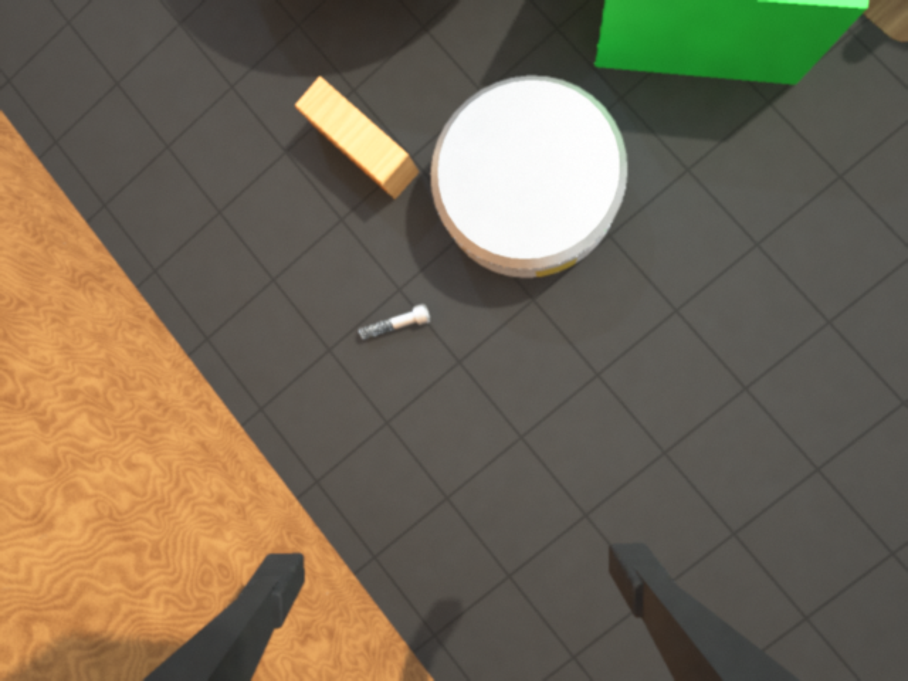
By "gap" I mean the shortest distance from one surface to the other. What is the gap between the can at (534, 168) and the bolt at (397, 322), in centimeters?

3

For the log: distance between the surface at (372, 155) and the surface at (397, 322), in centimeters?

8

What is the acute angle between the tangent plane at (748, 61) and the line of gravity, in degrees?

0

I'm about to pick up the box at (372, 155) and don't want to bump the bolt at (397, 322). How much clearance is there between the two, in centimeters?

6

